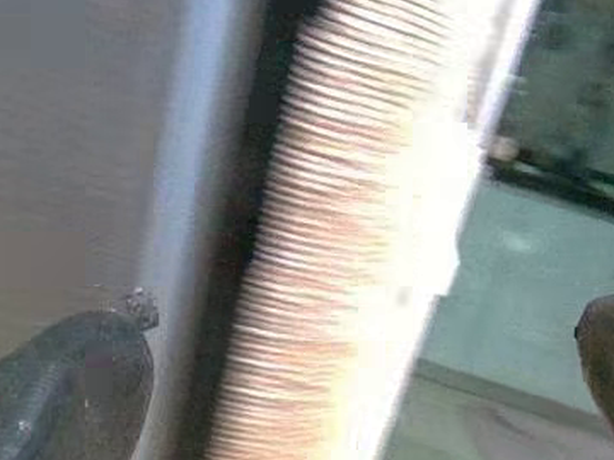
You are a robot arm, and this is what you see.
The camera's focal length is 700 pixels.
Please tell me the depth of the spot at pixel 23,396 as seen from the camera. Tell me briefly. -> Roughly 6.7 cm from the viewpoint.
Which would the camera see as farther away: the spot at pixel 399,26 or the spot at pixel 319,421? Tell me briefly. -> I think the spot at pixel 319,421.
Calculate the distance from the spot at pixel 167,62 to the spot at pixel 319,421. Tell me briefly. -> Roughly 6.6 cm.
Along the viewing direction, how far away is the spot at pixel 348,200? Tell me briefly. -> Looks like 10.7 cm.
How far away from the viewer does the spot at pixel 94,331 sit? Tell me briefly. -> About 8.2 cm.
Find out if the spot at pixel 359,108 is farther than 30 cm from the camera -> No.
